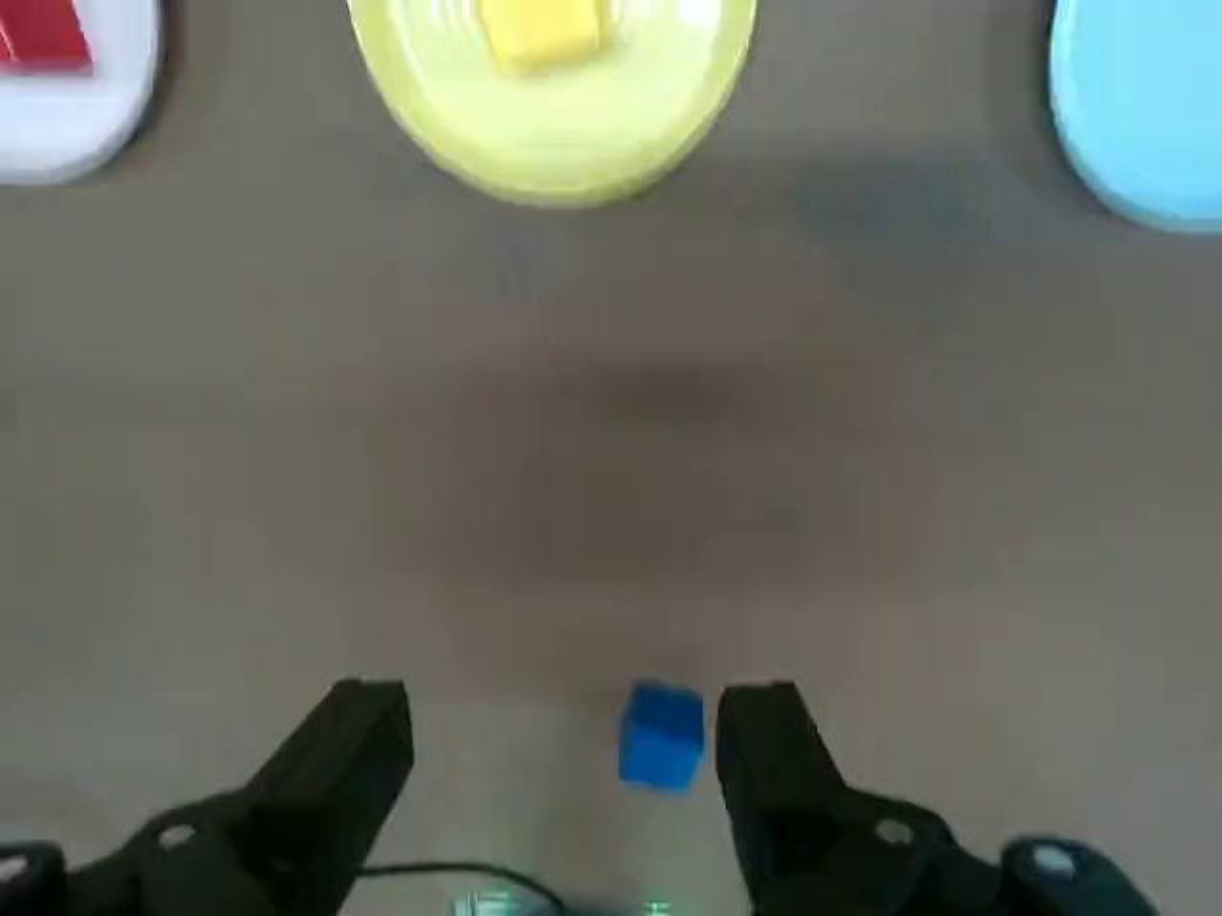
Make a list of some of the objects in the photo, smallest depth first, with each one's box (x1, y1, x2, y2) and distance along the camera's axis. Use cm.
1. light blue plate: [1050, 0, 1222, 233]; 33.9 cm
2. yellow plate: [349, 0, 756, 206]; 35.6 cm
3. white plate: [0, 0, 162, 183]; 36.8 cm
4. blue cube: [619, 681, 705, 792]; 49.2 cm

